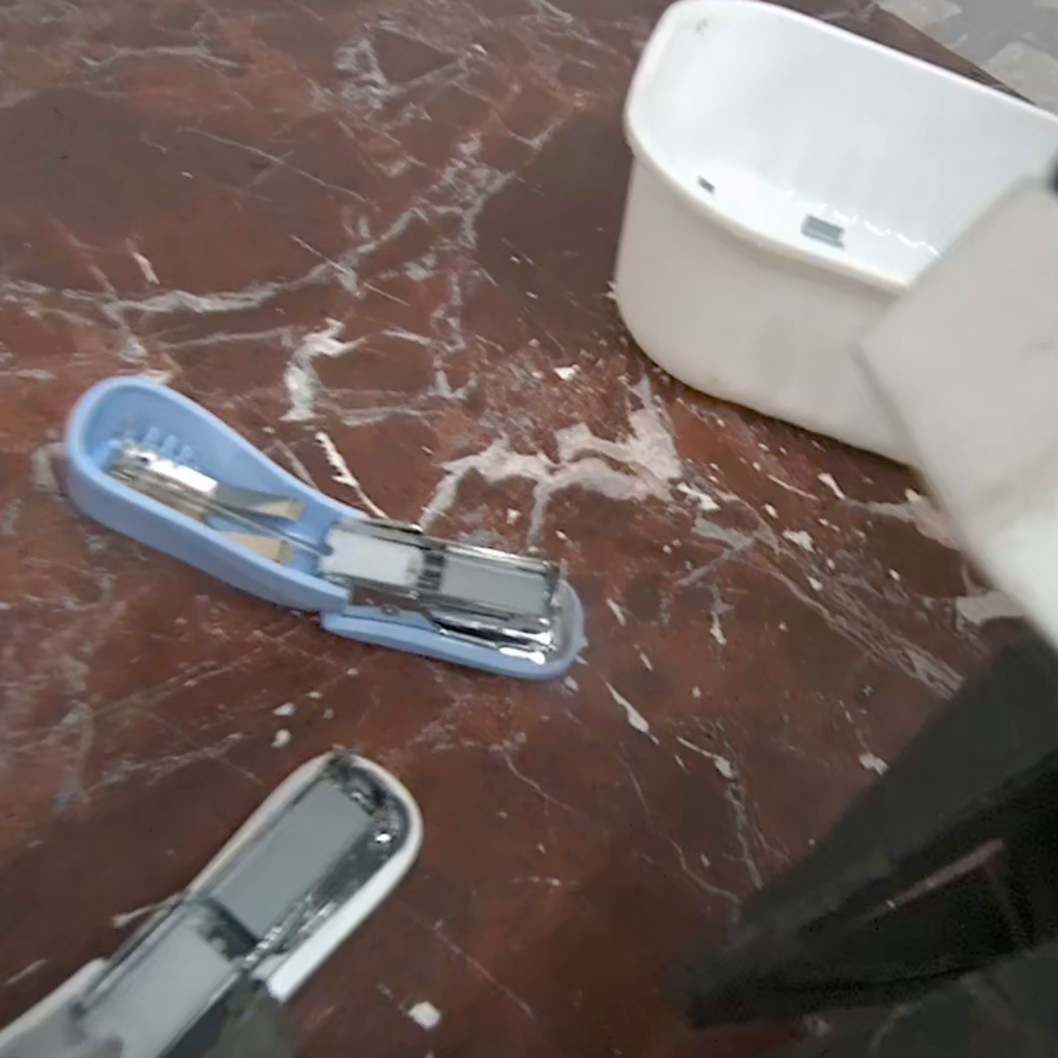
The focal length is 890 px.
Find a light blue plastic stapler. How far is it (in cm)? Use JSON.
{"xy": [169, 474], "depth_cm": 18.3}
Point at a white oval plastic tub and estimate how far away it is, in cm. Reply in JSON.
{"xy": [820, 155], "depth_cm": 36.5}
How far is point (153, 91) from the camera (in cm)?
31.5
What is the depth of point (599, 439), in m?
0.266
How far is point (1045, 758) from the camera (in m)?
0.119
